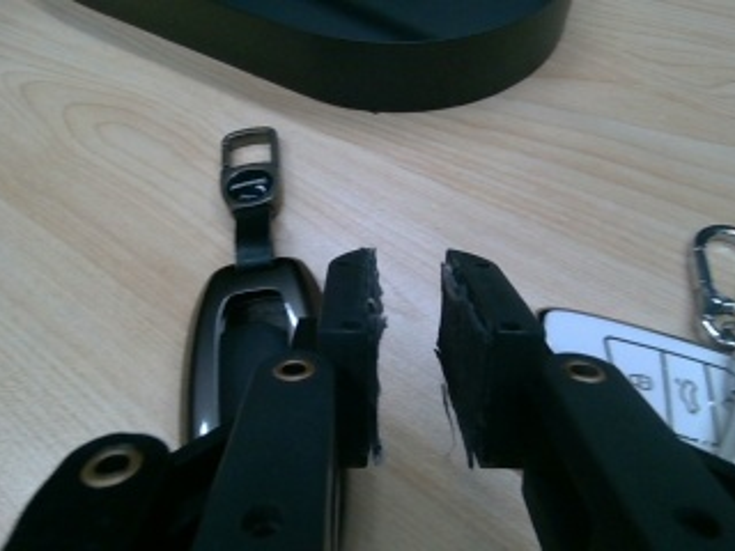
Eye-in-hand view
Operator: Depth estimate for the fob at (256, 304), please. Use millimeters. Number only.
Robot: 140
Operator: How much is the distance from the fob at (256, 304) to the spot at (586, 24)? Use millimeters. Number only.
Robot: 196
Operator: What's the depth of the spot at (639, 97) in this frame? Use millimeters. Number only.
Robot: 196
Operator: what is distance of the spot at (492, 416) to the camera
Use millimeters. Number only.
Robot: 77
